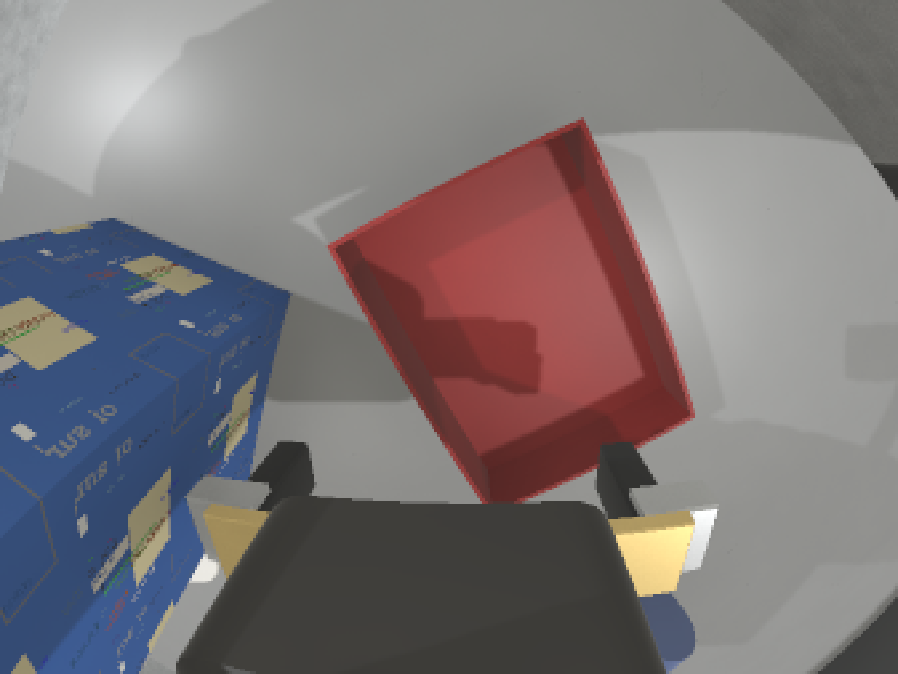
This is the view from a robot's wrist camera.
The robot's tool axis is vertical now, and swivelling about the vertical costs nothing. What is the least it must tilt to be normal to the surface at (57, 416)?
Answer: Roughly 90 deg
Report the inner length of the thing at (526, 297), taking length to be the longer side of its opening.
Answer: Roughly 12 cm
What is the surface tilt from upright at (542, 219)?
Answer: Roughly 90 deg
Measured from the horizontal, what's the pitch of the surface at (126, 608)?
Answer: Roughly 90 deg
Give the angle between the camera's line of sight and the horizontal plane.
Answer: Roughly 71 deg
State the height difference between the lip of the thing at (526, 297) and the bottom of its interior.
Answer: Roughly 3 cm
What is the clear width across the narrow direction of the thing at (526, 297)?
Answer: Roughly 9 cm
